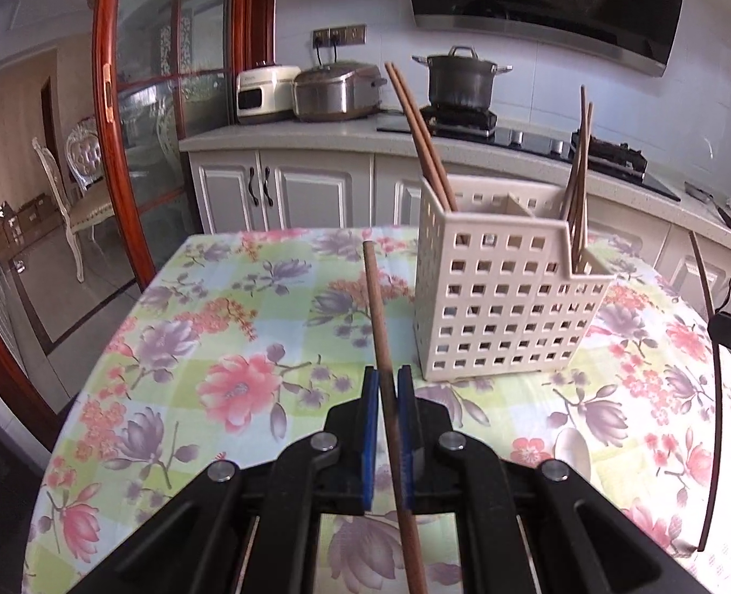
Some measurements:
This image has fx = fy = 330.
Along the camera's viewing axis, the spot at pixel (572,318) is 226 mm out.
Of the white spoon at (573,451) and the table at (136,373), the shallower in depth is the white spoon.
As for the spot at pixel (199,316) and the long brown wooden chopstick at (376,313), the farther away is the spot at pixel (199,316).
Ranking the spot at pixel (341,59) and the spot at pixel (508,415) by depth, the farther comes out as the spot at pixel (341,59).
